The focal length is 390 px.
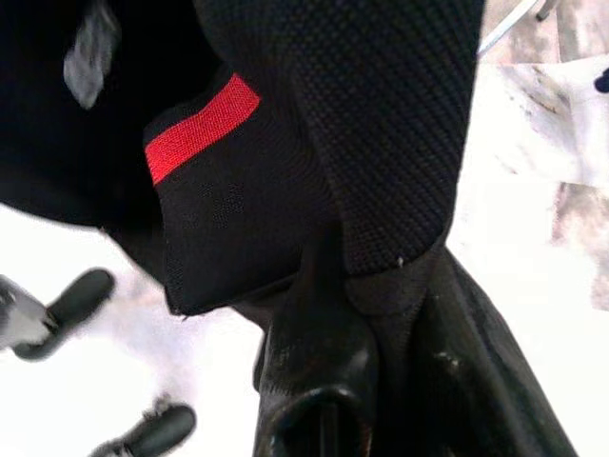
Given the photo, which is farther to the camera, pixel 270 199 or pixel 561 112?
pixel 561 112

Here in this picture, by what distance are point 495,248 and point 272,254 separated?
865 mm

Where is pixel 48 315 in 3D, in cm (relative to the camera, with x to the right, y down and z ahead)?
(-39.7, 14.0, 58.4)

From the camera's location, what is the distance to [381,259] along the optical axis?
0.058m

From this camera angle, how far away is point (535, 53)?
0.993 metres

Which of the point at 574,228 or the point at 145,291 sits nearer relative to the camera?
the point at 145,291

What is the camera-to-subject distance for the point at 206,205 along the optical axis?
5.01 inches

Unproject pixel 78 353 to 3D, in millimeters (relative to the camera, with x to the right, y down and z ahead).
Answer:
(-399, 226, 665)

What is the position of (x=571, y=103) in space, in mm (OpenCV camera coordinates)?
(675, -309, 977)

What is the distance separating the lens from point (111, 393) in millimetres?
658

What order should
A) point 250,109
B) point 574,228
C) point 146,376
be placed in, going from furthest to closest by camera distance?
point 574,228 → point 146,376 → point 250,109

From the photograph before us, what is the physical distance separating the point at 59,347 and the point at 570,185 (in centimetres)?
114.6

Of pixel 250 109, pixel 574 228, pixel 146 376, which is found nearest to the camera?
pixel 250 109

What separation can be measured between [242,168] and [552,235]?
0.973 metres

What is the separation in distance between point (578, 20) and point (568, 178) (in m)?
0.466

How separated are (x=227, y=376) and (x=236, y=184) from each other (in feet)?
2.190

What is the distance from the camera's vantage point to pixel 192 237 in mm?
131

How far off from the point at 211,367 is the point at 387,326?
0.716m

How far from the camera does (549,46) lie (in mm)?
1006

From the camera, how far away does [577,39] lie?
1026 mm

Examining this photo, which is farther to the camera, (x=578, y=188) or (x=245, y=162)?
(x=578, y=188)

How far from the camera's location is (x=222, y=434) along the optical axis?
2.222 feet

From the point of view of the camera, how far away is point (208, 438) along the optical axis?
0.671m
